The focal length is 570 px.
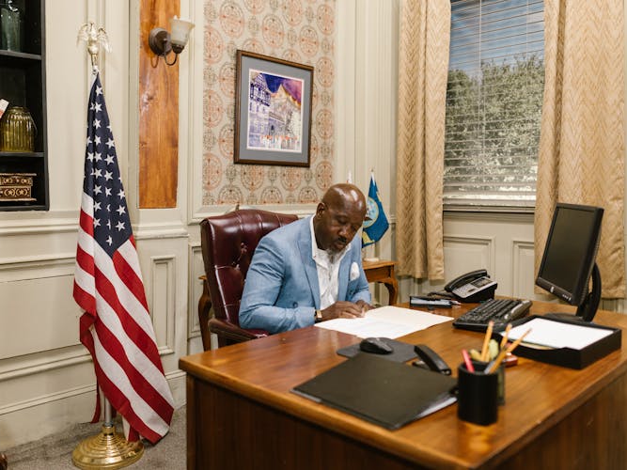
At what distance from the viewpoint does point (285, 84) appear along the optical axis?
3765 mm

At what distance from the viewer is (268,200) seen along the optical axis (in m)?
3.75

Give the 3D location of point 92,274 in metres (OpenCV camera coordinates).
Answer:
(-0.96, 0.17, 2.51)

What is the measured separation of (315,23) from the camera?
13.0ft

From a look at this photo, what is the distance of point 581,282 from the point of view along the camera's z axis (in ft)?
5.57

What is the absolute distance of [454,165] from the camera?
4.22 meters

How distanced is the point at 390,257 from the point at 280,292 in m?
2.26

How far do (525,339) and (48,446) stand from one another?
7.34ft

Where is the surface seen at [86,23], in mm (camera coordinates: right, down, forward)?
(-1102, -1028, 2805)

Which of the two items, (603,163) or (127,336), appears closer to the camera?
(127,336)

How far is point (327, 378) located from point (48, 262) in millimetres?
1949

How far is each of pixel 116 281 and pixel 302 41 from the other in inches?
84.7

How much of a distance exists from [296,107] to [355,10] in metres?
0.95

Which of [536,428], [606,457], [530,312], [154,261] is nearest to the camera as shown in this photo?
[536,428]

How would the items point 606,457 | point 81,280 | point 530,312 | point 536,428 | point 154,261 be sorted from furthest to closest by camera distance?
1. point 154,261
2. point 81,280
3. point 530,312
4. point 606,457
5. point 536,428

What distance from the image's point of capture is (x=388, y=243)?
14.3 feet

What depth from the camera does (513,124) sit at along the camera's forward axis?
12.8 ft

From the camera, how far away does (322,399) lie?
118 cm

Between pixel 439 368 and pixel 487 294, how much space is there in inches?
40.7

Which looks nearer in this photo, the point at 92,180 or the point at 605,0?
the point at 92,180

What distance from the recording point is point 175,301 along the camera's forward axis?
3.16 meters

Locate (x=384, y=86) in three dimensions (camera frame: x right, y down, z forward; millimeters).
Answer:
(533, -1111, 4277)

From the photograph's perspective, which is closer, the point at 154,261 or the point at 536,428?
the point at 536,428
